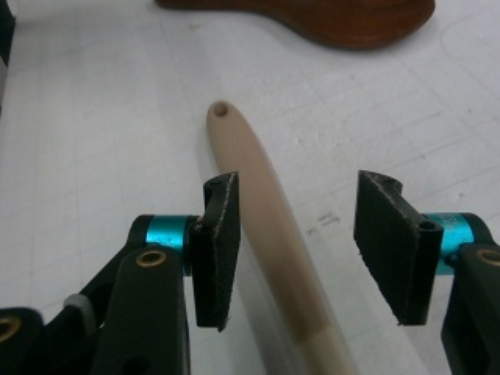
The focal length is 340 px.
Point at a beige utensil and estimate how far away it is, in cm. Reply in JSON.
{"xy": [267, 221], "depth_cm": 13.7}
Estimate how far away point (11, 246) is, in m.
0.168
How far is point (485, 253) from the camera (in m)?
0.066
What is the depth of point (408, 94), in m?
0.186
